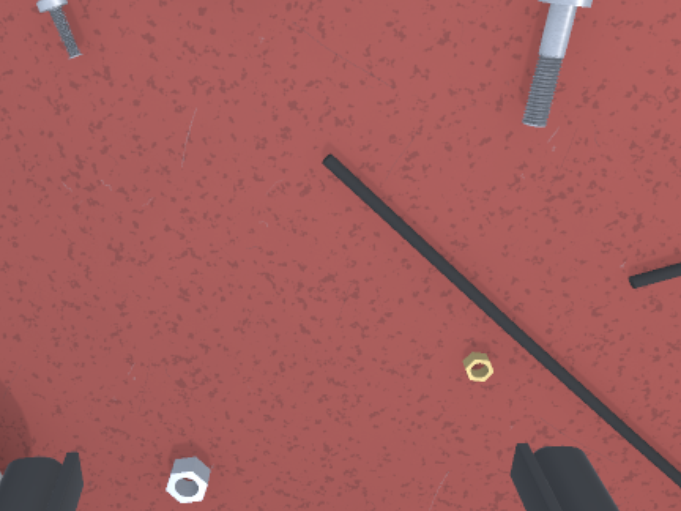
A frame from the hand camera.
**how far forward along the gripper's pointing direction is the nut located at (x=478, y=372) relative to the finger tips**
9.9 centimeters in the pointing direction.

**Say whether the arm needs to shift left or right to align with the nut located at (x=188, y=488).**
It's left for the nut located at (x=188, y=488).

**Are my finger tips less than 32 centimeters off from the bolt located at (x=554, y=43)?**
yes

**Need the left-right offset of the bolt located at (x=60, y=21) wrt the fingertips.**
7.2 centimeters to the left to line up with the bolt located at (x=60, y=21).

